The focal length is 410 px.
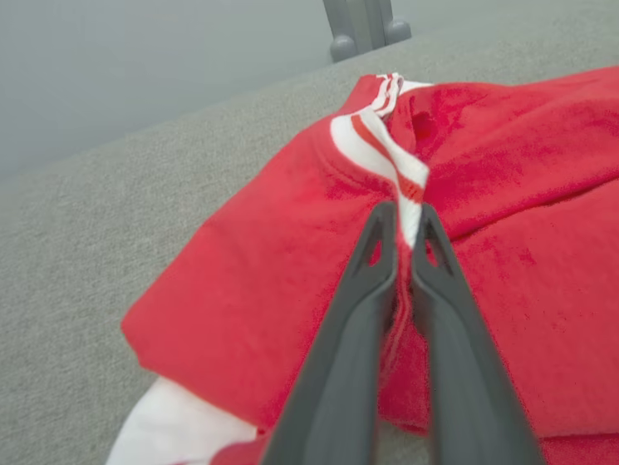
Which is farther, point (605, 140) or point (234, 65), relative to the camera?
point (234, 65)

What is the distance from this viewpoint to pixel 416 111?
0.20m

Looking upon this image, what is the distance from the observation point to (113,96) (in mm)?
587

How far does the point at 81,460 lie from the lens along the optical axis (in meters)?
0.18

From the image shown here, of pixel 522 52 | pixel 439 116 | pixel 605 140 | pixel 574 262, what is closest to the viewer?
pixel 574 262

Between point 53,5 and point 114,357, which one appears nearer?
point 114,357

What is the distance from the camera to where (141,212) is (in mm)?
264

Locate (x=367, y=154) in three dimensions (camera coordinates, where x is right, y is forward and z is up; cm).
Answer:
(2.1, 14.4, 2.8)

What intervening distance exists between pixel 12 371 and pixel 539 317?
23.6 centimetres

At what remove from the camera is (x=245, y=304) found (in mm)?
141

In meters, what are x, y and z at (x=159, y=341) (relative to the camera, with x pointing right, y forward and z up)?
(-0.048, 0.147, -0.035)

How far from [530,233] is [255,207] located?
101 millimetres

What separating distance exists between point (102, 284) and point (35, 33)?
1.423 ft

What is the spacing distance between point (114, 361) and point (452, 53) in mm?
283

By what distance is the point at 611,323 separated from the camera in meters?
0.11

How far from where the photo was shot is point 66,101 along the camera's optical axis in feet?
1.90

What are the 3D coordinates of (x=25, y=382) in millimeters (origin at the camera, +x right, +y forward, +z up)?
(-128, 215, -68)

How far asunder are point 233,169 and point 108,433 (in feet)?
0.49

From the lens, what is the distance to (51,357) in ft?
0.72

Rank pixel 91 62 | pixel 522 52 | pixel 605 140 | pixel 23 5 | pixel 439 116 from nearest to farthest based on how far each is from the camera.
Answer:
pixel 605 140, pixel 439 116, pixel 522 52, pixel 23 5, pixel 91 62

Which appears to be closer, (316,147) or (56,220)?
(316,147)

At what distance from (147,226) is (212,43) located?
1.304 feet

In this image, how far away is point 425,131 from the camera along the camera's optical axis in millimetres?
202
